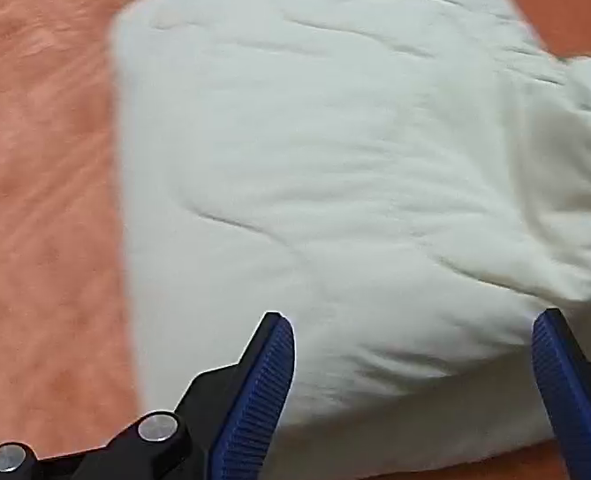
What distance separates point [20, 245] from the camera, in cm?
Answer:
32.9 cm
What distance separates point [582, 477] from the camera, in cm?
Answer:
7.5 cm
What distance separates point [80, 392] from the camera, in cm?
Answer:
27.9 cm
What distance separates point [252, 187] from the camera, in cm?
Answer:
21.6 cm
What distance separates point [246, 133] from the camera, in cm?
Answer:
22.9 cm
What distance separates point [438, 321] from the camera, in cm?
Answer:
16.8 cm
